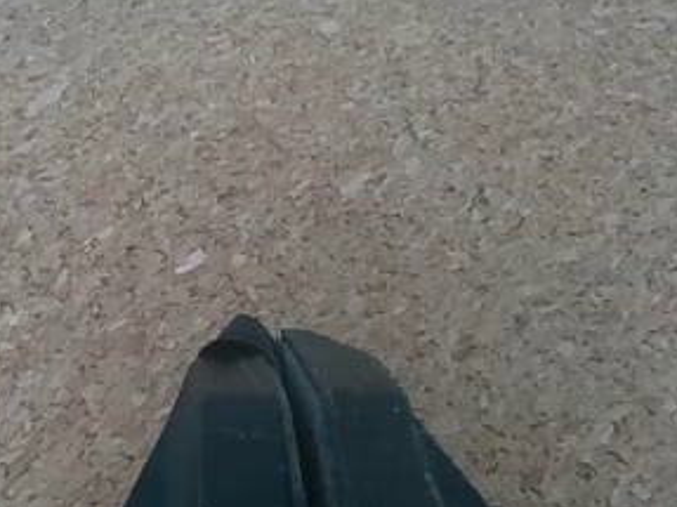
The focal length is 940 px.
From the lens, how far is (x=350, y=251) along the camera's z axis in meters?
0.12

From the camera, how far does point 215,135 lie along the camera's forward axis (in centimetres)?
13.2

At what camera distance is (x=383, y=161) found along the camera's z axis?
13.0 cm

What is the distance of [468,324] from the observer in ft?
0.37

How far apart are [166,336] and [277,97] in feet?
0.15

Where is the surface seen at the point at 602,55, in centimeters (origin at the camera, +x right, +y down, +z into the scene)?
(3.9, -3.0, 14.7)

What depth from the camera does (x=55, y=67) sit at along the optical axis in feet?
0.46

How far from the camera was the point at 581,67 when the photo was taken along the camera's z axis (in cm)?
14.5

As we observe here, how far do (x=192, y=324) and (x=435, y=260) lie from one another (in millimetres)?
31

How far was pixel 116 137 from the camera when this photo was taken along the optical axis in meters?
0.13

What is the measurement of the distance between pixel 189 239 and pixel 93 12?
0.06 metres

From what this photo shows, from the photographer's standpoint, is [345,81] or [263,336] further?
[345,81]

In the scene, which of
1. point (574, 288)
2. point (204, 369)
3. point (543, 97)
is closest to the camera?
point (204, 369)

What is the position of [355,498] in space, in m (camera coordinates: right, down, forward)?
(0.001, 0.018, 0.069)

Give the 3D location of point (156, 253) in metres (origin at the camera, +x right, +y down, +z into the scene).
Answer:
(-0.023, 0.000, 0.117)

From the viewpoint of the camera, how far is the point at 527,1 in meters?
0.16

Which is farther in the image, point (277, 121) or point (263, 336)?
point (277, 121)

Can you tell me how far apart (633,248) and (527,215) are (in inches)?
0.52

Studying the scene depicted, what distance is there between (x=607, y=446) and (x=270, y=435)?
0.139 feet

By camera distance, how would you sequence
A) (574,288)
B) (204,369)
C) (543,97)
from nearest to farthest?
(204,369) < (574,288) < (543,97)

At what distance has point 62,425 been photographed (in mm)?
100

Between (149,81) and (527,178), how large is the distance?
0.06 metres

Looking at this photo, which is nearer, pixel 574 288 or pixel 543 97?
pixel 574 288
